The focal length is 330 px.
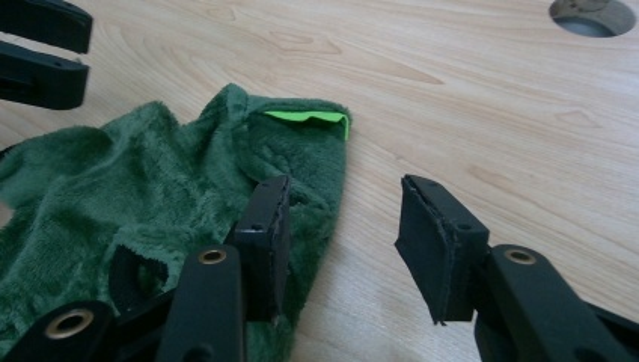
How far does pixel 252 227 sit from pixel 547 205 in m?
0.144

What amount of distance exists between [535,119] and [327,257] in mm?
136

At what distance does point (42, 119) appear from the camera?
22.3 cm

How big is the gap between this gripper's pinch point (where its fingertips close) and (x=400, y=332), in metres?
0.062

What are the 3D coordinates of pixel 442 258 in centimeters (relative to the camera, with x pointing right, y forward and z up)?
(2.9, 7.7, -1.8)

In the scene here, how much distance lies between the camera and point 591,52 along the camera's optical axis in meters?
0.200

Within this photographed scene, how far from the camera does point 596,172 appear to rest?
0.158m

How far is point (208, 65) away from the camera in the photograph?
0.234 meters

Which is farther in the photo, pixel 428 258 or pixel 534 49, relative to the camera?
pixel 534 49

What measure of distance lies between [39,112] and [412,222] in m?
0.266

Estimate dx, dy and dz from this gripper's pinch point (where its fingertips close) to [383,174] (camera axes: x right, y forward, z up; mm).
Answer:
(25, 58, 10)

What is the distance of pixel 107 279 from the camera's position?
130mm

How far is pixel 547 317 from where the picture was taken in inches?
2.06

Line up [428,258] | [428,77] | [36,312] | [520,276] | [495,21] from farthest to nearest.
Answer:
1. [495,21]
2. [428,77]
3. [36,312]
4. [428,258]
5. [520,276]

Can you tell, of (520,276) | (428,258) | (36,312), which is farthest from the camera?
(36,312)

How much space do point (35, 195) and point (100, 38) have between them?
0.173 meters

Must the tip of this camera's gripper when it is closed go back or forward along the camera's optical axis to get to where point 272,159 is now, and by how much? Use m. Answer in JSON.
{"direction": "forward", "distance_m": 0.047}

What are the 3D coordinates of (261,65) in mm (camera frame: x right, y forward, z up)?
(-40, 227, 80)

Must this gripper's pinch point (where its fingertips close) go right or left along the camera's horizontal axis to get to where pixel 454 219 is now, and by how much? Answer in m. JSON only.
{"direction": "right", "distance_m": 0.023}

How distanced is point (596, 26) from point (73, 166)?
323mm

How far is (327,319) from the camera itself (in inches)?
5.38

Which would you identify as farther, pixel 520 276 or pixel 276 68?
pixel 276 68

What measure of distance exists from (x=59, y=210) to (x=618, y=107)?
0.286 meters

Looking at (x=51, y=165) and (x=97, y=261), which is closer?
(x=97, y=261)

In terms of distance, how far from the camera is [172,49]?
9.83 inches

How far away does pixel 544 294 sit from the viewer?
0.057 meters

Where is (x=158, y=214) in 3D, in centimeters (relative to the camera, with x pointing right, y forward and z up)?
(-7.4, 15.1, -1.6)
